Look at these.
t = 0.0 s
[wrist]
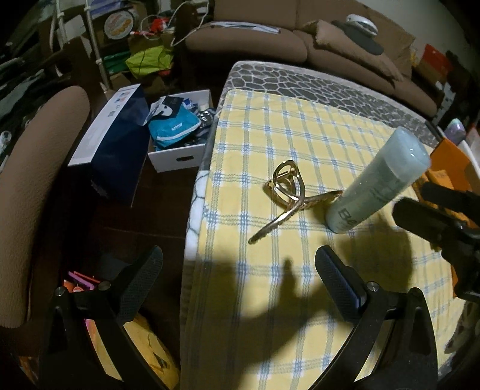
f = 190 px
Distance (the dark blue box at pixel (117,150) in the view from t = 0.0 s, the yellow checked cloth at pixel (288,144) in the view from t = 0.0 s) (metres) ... 0.510
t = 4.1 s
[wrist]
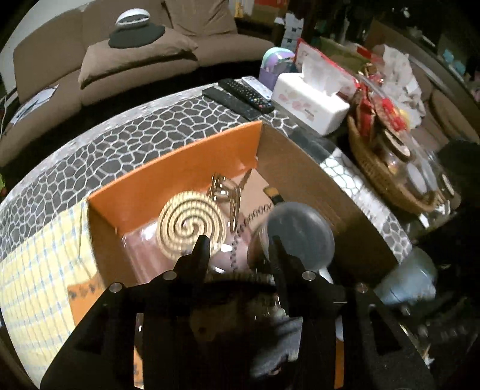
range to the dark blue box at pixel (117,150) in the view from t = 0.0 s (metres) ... 0.474
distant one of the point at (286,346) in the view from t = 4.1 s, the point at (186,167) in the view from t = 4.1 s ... point at (186,167) in the view from t = 4.1 s
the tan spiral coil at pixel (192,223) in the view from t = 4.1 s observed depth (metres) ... 0.216
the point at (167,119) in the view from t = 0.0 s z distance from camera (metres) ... 0.604
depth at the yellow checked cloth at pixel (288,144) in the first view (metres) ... 0.222
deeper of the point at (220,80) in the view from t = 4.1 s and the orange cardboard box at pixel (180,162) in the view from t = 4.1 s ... point at (220,80) in the view from t = 4.1 s
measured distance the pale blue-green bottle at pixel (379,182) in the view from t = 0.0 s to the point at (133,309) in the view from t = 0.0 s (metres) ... 0.158
